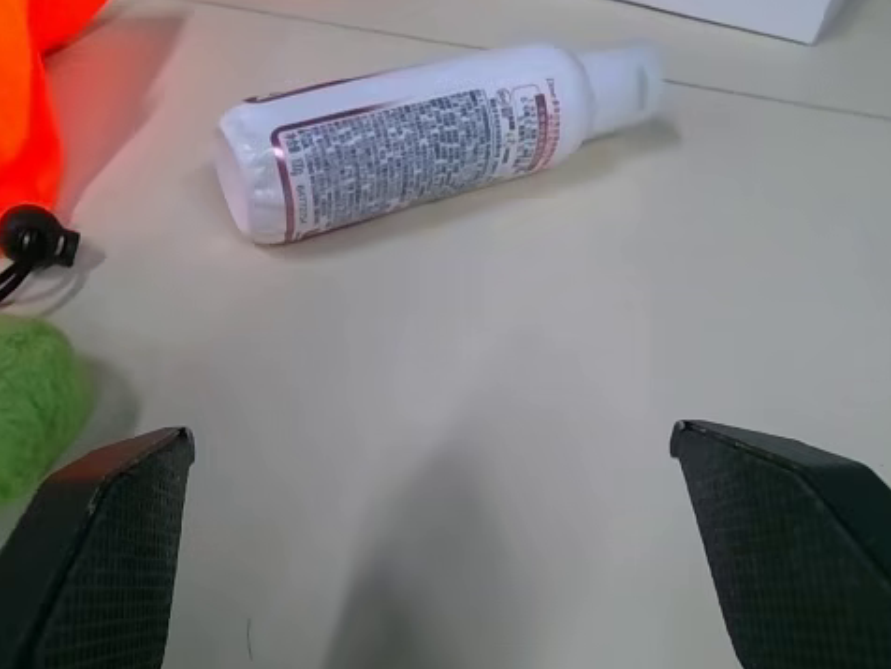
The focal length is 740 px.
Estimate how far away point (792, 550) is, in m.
0.075
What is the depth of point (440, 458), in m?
0.159
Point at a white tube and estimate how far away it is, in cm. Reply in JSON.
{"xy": [326, 156], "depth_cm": 19.9}
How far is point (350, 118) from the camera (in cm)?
20.0
